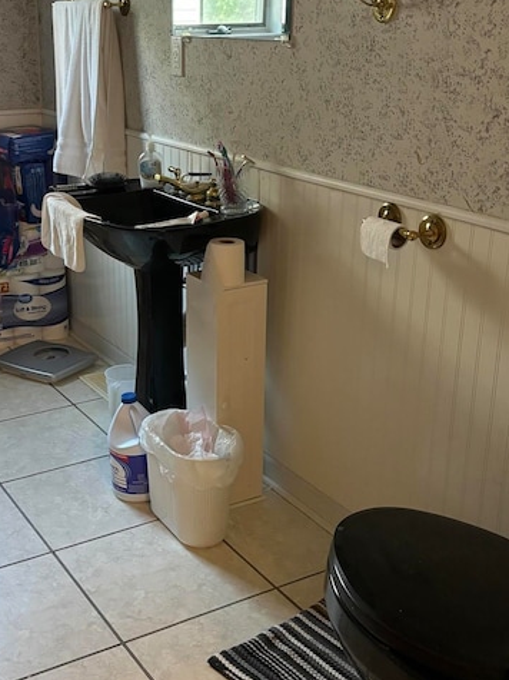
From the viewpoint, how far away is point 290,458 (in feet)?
8.75

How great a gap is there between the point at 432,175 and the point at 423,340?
381mm

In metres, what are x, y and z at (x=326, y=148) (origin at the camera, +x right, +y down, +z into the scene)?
(0.18, -0.49, 2.28)

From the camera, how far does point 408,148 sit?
205 cm

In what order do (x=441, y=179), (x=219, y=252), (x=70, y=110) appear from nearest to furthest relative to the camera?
1. (x=441, y=179)
2. (x=219, y=252)
3. (x=70, y=110)

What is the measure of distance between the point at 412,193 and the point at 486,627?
1002 mm

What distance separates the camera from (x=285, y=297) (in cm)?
254

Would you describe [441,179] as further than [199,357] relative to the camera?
No

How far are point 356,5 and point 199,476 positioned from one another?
1227 mm

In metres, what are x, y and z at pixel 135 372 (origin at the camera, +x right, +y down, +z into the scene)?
(-0.42, 0.12, 3.11)

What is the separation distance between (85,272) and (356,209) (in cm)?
177

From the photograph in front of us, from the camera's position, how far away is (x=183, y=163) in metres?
2.85

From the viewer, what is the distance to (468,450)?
2.06m

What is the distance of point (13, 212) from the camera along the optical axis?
3564 millimetres

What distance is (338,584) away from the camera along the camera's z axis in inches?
61.7

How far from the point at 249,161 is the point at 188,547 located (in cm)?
110

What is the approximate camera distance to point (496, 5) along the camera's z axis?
5.83 feet

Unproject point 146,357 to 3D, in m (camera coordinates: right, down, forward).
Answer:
(-0.34, 0.05, 2.73)

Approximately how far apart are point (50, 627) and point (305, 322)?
1044mm

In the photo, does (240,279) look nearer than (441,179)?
No

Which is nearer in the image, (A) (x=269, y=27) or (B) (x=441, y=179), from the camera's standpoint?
(B) (x=441, y=179)

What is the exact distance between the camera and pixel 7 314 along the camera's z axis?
371 centimetres

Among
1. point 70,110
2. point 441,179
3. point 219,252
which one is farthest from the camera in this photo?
point 70,110
